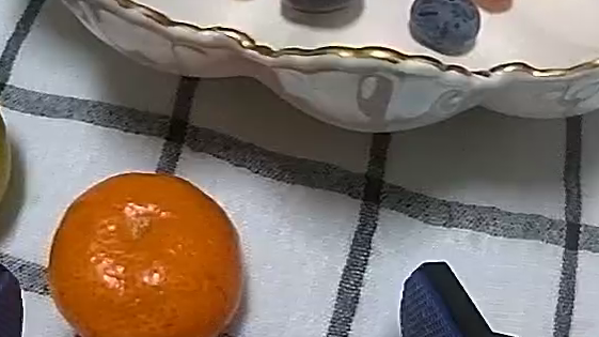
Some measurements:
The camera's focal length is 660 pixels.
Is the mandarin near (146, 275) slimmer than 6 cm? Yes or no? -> yes
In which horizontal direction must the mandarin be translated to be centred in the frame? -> right
